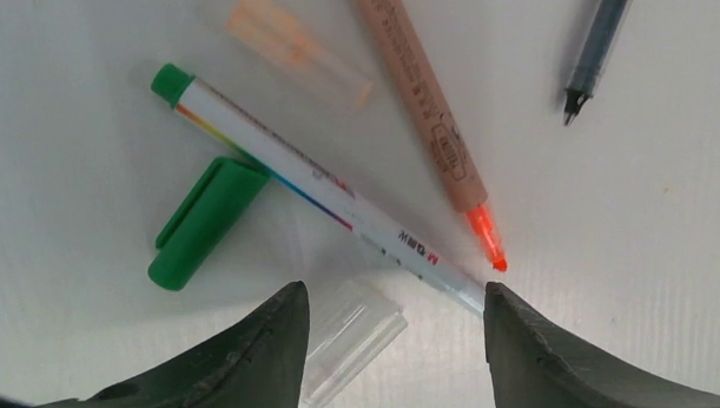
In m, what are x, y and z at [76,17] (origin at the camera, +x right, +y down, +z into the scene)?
(-0.070, -0.046, 0.134)

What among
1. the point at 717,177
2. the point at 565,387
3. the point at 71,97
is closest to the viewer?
the point at 565,387

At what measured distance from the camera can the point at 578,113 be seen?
15.1 cm

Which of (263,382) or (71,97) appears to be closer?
(263,382)

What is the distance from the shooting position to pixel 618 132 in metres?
0.16

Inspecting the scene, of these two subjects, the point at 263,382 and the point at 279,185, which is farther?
the point at 279,185

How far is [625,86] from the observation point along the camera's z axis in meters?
0.16

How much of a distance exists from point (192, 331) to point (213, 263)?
0.02m

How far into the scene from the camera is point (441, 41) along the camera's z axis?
0.15m

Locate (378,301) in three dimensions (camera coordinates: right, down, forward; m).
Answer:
(0.006, 0.031, 0.162)

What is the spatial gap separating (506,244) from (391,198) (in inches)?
1.65

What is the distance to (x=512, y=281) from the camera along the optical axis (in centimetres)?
16.6

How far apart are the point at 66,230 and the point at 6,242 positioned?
1.5 cm

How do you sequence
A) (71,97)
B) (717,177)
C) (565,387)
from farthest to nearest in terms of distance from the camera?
(717,177), (71,97), (565,387)

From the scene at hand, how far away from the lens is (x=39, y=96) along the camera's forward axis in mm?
137

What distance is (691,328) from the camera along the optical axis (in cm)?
18.1

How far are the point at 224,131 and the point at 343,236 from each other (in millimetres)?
46

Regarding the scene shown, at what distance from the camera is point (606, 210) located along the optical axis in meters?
0.17

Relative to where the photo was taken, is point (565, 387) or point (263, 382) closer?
point (565, 387)

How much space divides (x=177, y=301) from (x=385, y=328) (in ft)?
0.21

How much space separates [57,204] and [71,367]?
1.95 inches

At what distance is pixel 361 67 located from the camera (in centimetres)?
14.4

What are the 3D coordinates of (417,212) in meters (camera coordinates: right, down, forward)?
(0.018, 0.003, 0.156)
